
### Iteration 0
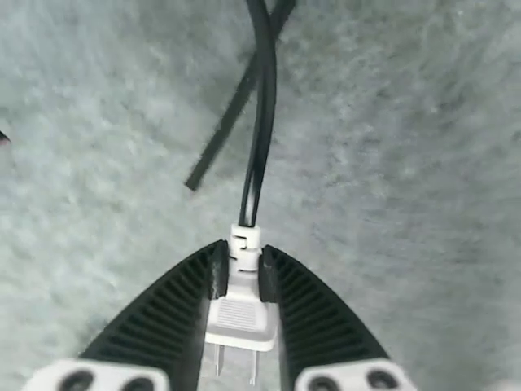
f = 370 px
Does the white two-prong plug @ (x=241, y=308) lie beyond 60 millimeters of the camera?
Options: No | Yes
Yes
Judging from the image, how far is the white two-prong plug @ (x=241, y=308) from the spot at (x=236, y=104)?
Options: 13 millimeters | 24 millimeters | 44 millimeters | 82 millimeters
82 millimeters
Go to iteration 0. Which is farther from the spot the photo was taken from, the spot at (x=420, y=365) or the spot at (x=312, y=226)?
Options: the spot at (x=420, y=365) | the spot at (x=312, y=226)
the spot at (x=420, y=365)
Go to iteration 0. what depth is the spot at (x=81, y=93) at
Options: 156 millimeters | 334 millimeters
156 millimeters

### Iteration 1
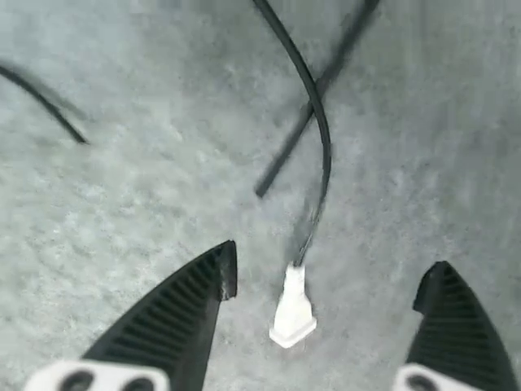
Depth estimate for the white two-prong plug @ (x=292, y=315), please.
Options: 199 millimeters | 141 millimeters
199 millimeters
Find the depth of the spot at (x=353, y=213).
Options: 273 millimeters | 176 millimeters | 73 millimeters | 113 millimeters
176 millimeters
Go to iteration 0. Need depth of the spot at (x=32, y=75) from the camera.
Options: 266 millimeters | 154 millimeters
154 millimeters
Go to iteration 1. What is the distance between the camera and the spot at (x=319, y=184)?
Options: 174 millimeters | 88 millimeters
174 millimeters
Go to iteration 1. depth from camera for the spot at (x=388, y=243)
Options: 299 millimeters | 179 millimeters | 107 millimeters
179 millimeters
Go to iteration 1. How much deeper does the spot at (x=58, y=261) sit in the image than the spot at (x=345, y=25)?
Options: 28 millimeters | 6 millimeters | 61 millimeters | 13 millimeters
61 millimeters
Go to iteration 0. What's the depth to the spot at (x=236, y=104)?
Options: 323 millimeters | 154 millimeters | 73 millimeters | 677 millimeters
154 millimeters
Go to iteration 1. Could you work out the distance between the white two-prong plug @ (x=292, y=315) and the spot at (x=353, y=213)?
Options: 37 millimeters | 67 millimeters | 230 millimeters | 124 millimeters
67 millimeters
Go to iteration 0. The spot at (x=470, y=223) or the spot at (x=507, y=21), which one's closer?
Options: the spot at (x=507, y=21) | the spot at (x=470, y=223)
the spot at (x=507, y=21)
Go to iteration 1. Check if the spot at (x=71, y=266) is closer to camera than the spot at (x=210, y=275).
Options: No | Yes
No
